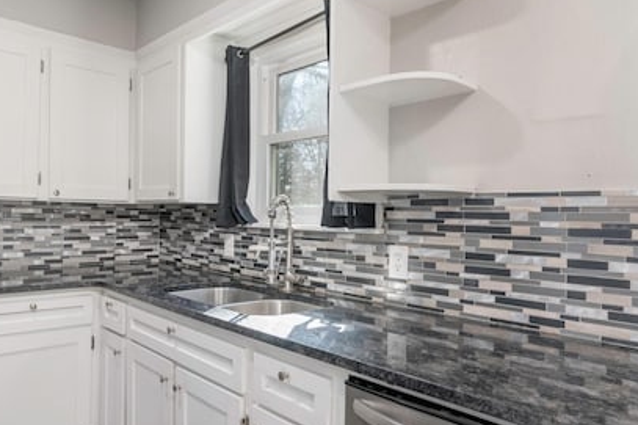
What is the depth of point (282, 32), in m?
2.256
